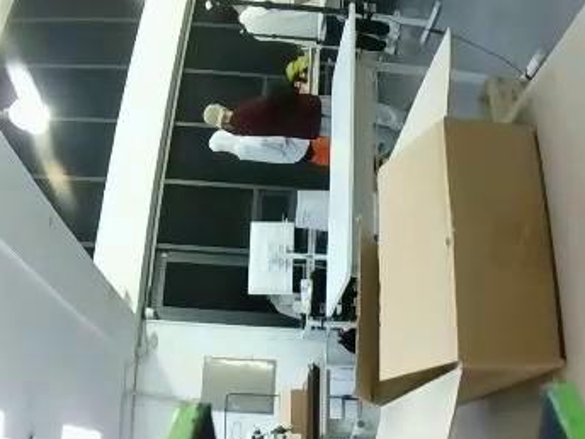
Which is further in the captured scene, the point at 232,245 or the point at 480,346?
the point at 232,245

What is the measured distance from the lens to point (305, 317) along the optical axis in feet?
17.964

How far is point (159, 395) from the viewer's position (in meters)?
5.349

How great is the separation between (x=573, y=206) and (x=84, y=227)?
16.758 ft

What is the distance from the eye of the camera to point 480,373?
512mm

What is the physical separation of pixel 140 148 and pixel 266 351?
2.132 m

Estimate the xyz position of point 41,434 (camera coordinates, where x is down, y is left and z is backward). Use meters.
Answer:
(1.278, 1.535, -3.370)

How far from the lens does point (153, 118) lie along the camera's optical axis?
17.480 feet

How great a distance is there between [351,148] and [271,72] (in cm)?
390.7

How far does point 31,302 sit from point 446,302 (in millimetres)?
3192

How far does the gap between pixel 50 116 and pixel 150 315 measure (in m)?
2.009

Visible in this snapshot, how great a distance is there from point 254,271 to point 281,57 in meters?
2.080

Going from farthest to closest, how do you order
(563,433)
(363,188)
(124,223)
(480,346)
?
(124,223) → (363,188) → (480,346) → (563,433)

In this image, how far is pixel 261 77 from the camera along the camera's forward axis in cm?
572.6

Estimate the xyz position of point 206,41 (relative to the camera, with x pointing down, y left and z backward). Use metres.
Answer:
(-1.685, 0.834, -5.684)

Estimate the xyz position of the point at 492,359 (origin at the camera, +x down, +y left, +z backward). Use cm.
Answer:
(11.9, -16.8, -49.5)

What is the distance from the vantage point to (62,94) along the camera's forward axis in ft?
17.250

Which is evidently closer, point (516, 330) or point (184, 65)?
point (516, 330)

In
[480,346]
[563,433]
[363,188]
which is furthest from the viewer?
[363,188]

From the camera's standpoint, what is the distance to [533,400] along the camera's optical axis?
1.841 ft

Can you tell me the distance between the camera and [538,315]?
1.688 ft

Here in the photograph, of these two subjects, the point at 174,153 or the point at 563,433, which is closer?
the point at 563,433

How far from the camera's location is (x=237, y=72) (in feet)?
18.713
